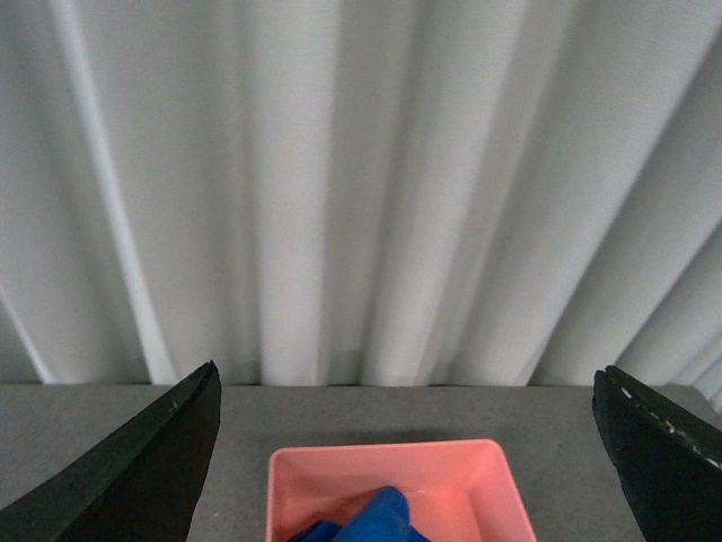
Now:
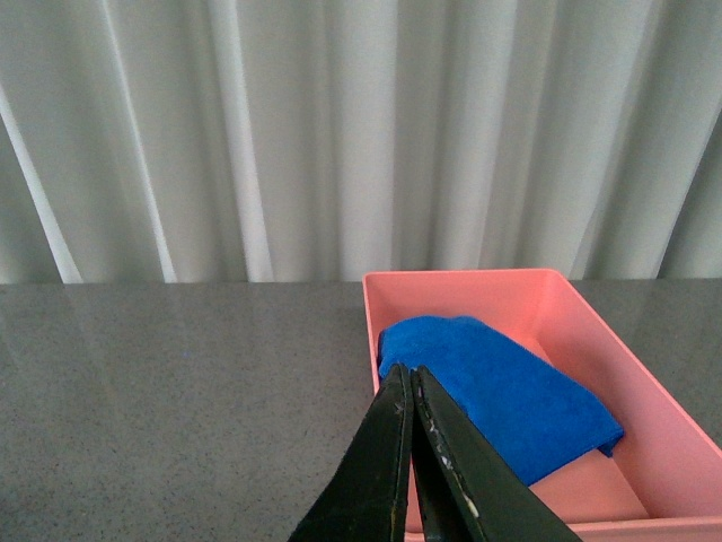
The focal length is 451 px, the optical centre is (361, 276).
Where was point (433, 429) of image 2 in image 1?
on the gripper
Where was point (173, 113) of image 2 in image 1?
[27, 213]
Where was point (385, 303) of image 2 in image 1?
[298, 474]
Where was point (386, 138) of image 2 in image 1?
[315, 259]
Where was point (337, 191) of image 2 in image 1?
[255, 299]
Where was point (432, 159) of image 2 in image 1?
[371, 272]
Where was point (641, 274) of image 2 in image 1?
[583, 387]
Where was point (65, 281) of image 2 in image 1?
out of view
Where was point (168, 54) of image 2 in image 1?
[11, 143]
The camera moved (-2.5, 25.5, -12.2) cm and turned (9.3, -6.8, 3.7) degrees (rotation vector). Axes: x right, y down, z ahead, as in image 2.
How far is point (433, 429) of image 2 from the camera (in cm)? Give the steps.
In image 1: it moves with the camera, so can't triangulate
Depth by eye ~ 7.7 cm
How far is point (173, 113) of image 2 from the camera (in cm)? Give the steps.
In image 1: (27, 213)
Lens distortion: small
Corrected for the turn = (27, 213) rotated by (-9.3, 6.8, -3.7) degrees = (104, 307)
Disparity in y = 307 - 113 = 194 px
Pixels from centre = 307 - 276 = 31 px
Depth = (focal length * move down - pixels from centre * move ahead) / disparity = (451 * 25.5 - 31 * (-12.2)) / 194 = (11500.5 - (-378.2)) / 194 = 11878.7 / 194 = 61.2 cm
